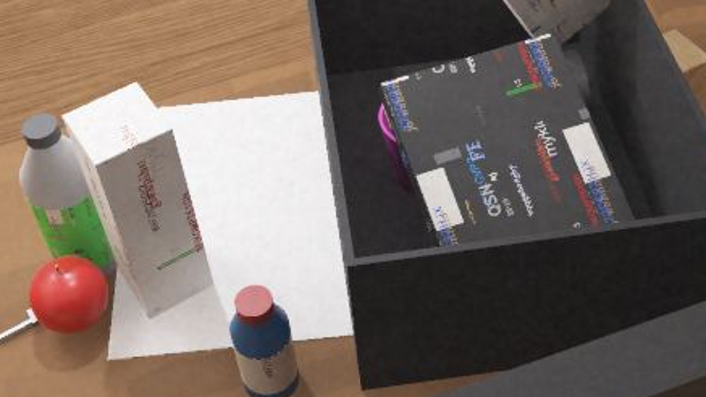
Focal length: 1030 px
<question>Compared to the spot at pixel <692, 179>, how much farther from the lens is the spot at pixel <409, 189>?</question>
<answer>14.7 centimetres</answer>
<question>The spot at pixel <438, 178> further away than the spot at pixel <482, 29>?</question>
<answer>no</answer>
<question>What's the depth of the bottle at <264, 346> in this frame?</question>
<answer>81.6 centimetres</answer>
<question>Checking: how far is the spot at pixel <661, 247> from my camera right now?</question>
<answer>78.0 centimetres</answer>
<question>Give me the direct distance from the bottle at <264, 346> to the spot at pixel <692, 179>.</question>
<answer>37.6 centimetres</answer>
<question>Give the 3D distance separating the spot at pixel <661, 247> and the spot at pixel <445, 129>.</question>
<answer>22.4 centimetres</answer>
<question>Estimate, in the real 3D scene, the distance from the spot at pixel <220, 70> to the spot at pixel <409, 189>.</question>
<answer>156.9 centimetres</answer>
